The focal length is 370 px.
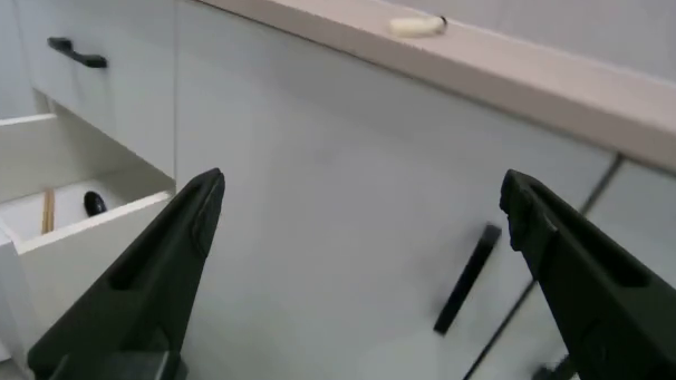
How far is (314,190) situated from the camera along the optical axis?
13.15 inches

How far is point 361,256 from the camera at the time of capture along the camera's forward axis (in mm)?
330

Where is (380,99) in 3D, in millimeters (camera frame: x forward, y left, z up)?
(268, -32, 67)

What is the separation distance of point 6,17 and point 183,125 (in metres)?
0.446

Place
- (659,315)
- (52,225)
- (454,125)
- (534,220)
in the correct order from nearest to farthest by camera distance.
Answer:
(659,315) < (534,220) < (454,125) < (52,225)

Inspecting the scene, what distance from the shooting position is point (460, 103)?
9.38 inches

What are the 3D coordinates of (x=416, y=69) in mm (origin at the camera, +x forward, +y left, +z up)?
(233, -51, 78)

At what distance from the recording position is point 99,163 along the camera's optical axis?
2.307 ft

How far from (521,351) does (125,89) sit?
0.517 metres

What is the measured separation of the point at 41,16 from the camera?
1.690 feet

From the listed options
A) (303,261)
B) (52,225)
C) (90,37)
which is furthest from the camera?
(52,225)

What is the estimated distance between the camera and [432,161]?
0.863ft

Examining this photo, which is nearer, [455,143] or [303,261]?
[455,143]

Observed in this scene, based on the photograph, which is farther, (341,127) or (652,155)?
(341,127)

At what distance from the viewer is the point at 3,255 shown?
345 millimetres

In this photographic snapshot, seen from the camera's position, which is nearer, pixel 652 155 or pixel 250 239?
pixel 652 155

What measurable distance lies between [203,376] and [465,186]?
22.71 inches

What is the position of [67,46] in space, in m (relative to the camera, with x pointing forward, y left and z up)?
(0.492, 0.371, 0.198)

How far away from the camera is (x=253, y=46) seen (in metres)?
0.314

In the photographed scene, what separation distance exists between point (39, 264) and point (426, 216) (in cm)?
40.2

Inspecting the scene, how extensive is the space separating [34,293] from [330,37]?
413 mm

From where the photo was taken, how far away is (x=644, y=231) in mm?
210

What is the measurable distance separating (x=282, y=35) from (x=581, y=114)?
22.0 centimetres
